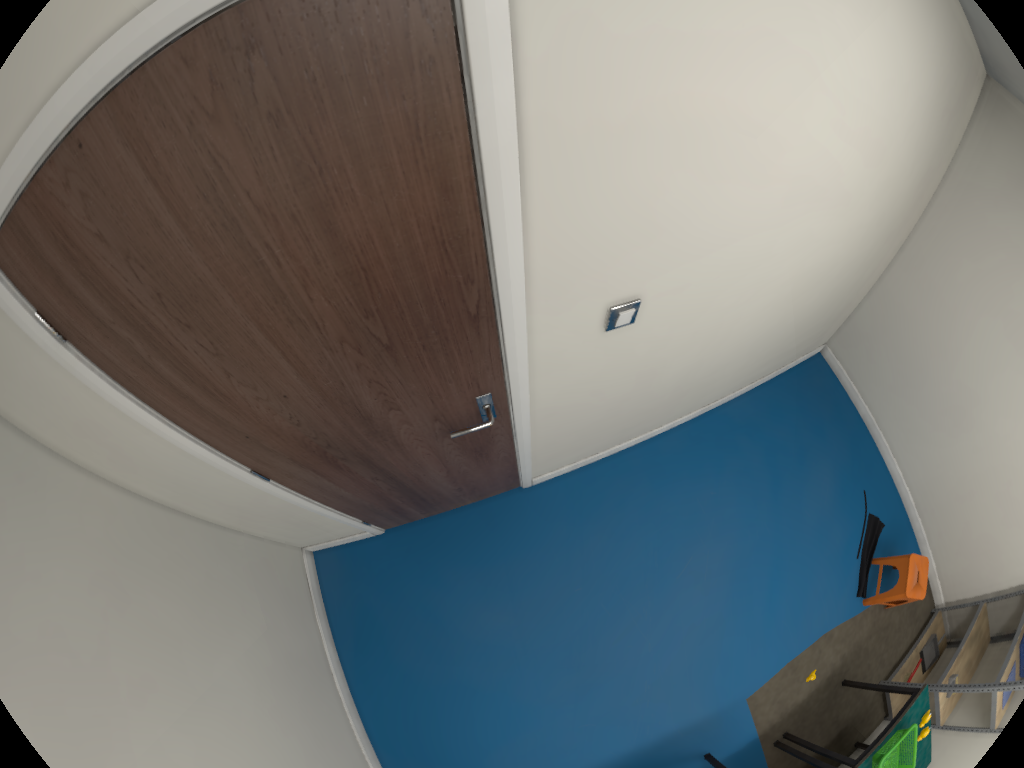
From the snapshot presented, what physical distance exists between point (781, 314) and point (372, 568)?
234.8cm

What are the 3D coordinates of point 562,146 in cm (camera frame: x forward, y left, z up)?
(43.5, -7.2, 33.7)

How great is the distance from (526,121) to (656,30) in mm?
239

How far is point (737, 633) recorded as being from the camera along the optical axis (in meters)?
1.35

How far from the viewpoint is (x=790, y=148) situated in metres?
0.51

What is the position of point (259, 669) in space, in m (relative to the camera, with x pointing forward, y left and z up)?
(0.861, 0.999, -1.130)

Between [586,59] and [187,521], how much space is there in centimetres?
170.1

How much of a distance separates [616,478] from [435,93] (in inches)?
74.02

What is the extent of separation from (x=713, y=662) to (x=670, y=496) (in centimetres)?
99.4

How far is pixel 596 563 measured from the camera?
1.65 m

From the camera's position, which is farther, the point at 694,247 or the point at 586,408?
the point at 586,408

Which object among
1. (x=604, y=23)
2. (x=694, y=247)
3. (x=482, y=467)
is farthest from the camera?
(x=482, y=467)

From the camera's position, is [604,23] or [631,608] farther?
[631,608]

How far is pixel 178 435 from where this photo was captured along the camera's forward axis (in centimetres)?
58.5

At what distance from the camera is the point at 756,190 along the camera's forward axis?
1.973 feet

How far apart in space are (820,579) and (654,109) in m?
2.50

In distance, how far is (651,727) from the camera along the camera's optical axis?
1.14 m

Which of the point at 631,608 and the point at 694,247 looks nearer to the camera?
the point at 694,247

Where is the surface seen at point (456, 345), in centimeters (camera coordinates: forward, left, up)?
(73.7, 11.4, 7.9)

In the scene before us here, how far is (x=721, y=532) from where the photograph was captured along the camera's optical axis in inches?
64.89

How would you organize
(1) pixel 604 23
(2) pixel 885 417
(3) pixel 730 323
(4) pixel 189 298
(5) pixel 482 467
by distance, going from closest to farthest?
(1) pixel 604 23 < (4) pixel 189 298 < (3) pixel 730 323 < (5) pixel 482 467 < (2) pixel 885 417

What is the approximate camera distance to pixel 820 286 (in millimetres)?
1167

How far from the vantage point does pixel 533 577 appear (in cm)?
163.2
